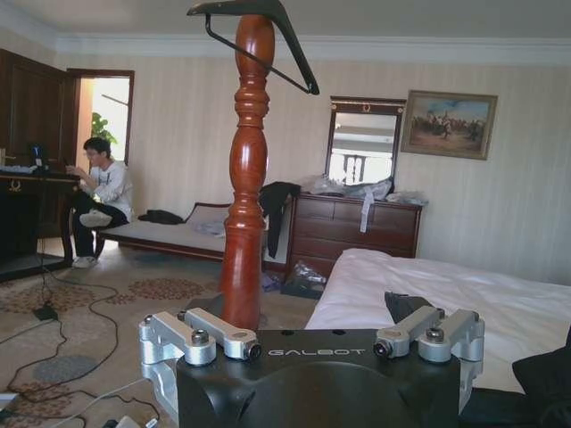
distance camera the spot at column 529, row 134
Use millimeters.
I'd estimate 3304 mm.
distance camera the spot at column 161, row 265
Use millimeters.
I'd estimate 3544 mm.
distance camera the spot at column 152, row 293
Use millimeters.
I'd estimate 2695 mm.
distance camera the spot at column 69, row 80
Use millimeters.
I'd estimate 4287 mm.
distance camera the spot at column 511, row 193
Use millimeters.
I'd estimate 3367 mm.
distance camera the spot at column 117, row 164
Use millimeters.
I'd estimate 3318 mm.
